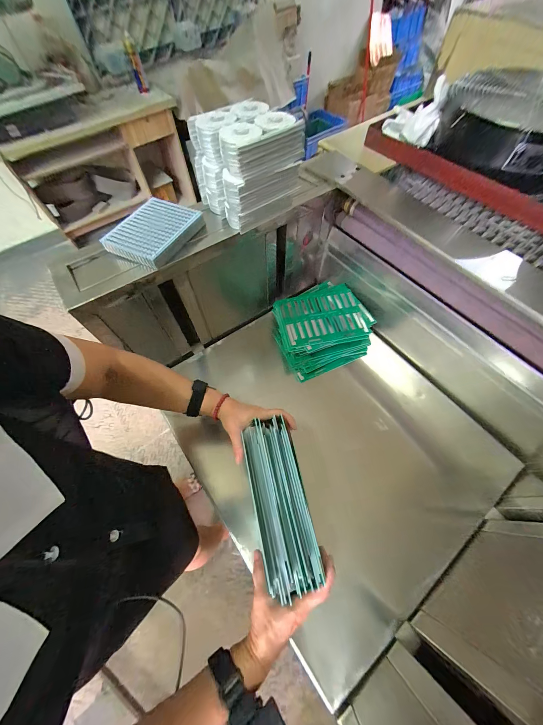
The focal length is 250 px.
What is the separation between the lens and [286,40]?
1.645m

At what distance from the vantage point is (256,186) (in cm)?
43.0

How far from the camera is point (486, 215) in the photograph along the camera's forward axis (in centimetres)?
61.7

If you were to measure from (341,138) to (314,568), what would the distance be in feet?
2.985

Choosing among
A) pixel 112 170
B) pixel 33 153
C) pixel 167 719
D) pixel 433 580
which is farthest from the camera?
pixel 112 170

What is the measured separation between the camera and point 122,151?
181.6 centimetres

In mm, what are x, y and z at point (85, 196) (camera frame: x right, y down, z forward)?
(-1436, -1281, 1956)

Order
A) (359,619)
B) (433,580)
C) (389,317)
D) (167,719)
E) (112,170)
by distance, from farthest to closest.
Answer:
1. (112,170)
2. (389,317)
3. (359,619)
4. (433,580)
5. (167,719)

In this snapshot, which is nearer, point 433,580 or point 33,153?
point 433,580

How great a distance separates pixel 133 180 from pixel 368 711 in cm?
296.2

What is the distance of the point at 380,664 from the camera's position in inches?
16.28

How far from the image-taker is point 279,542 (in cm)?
36.4

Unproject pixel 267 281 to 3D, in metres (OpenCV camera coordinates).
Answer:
(-0.012, -0.231, 0.725)

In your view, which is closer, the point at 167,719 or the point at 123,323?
the point at 167,719

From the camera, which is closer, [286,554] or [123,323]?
[286,554]

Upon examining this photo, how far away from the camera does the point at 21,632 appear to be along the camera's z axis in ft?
0.570

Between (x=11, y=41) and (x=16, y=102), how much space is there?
237 mm

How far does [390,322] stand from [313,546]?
0.590 m

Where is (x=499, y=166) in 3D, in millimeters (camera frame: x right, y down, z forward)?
(461, -396, 513)

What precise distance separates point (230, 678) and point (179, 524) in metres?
0.417

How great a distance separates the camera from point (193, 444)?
775 millimetres

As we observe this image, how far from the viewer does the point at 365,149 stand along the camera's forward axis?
647 millimetres

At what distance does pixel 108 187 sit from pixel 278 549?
2677mm
